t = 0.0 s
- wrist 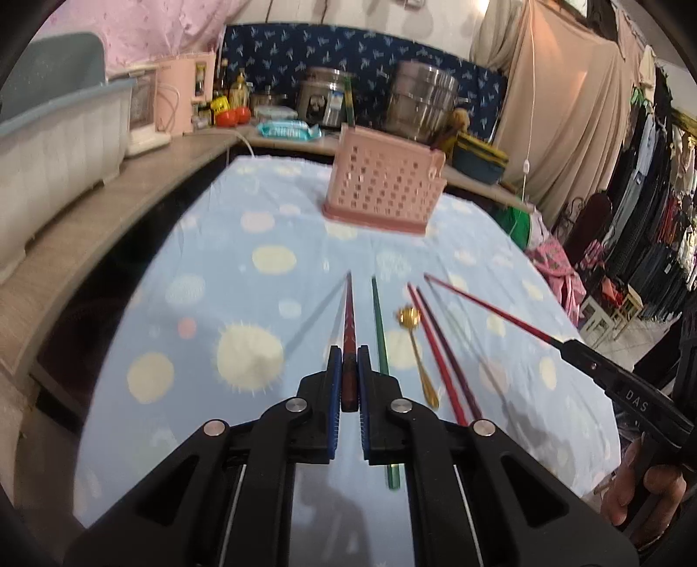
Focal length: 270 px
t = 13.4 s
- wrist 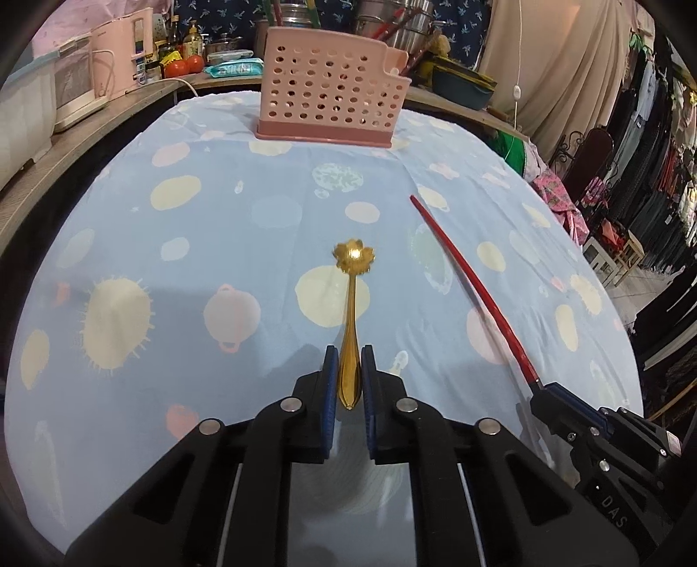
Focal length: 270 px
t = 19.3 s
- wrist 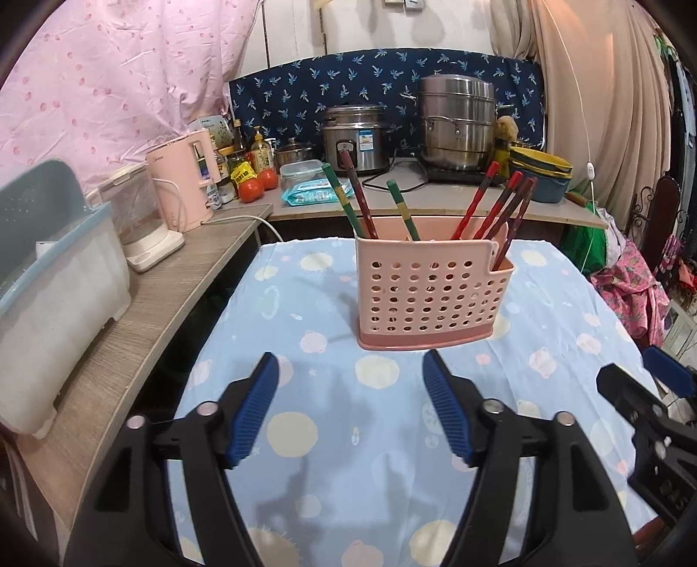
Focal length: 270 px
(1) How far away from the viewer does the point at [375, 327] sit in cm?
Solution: 30.9cm
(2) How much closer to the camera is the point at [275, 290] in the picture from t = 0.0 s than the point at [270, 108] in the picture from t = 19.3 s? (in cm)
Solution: 72.9cm
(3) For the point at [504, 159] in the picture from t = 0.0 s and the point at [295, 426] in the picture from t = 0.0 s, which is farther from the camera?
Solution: The point at [504, 159] in the picture from t = 0.0 s
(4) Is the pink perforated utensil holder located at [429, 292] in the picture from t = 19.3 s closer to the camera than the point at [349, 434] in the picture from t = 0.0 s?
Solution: No
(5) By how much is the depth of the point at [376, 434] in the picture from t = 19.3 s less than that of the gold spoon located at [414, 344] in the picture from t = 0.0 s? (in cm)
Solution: 3.6cm
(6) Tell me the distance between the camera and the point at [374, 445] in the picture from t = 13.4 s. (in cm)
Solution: 6.6cm
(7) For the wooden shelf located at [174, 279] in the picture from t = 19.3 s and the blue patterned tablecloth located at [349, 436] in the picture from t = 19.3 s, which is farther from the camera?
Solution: The wooden shelf
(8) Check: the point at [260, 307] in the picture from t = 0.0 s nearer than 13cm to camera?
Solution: No
